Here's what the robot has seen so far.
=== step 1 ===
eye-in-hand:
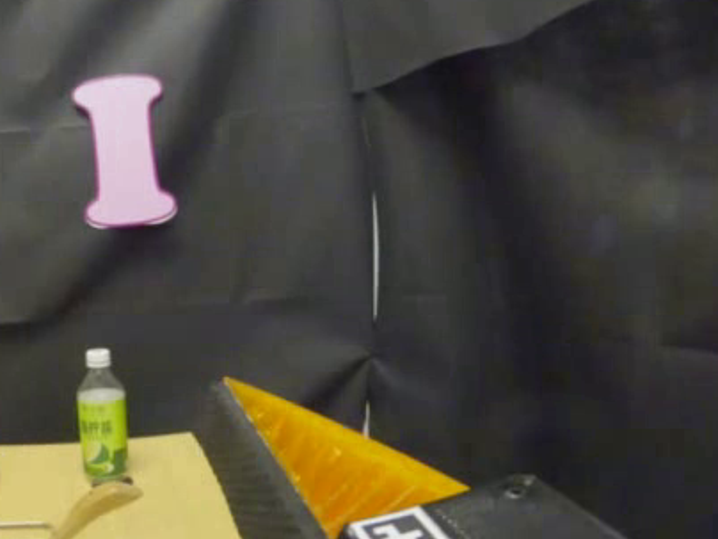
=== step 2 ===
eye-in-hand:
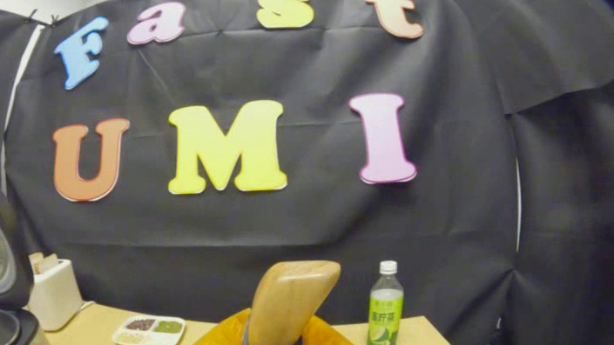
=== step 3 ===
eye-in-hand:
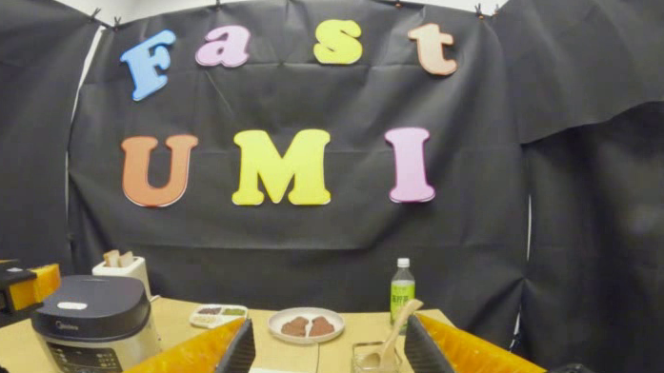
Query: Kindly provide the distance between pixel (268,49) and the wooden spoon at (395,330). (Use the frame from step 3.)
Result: 47.2 inches
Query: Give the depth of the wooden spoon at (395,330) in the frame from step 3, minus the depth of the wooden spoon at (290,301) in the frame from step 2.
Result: 15.8 inches
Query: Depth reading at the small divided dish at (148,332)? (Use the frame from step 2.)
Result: 18.3 inches
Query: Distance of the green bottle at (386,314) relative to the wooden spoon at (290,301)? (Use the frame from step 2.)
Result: 17.7 inches
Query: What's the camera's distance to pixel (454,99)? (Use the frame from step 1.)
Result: 37.0 inches
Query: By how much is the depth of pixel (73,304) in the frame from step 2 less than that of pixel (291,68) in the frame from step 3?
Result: 26.0 inches
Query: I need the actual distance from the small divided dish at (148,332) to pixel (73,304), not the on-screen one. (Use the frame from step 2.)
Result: 10.8 inches
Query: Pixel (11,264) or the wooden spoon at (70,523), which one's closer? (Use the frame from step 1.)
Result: the wooden spoon at (70,523)
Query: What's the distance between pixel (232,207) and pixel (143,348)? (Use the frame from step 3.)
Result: 29.1 inches
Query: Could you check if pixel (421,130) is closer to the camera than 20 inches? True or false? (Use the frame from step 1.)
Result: false
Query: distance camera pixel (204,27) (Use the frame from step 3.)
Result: 43.8 inches
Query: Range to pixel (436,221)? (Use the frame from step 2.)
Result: 30.7 inches
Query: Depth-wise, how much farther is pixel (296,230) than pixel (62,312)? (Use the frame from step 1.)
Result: 7.1 inches
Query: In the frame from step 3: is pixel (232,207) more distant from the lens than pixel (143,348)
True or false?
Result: true
